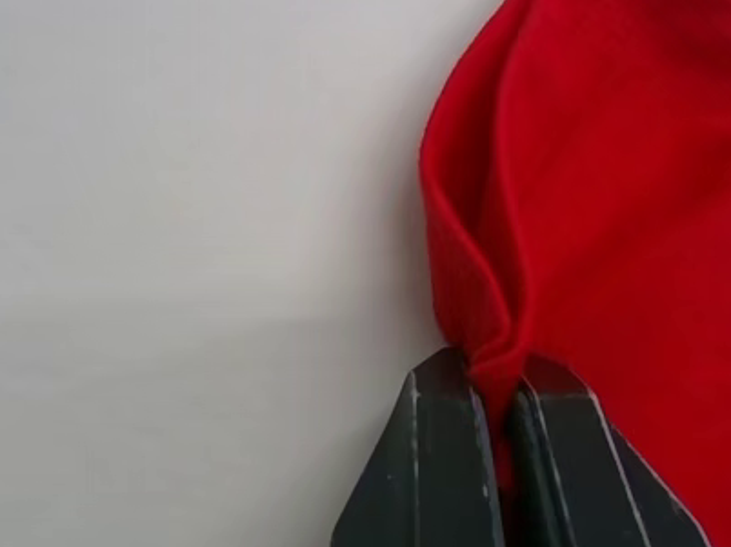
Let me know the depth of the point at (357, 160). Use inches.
~4 in

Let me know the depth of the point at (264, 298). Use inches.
~4 in

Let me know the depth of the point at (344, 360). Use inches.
~4 in

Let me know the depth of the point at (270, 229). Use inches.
~4 in

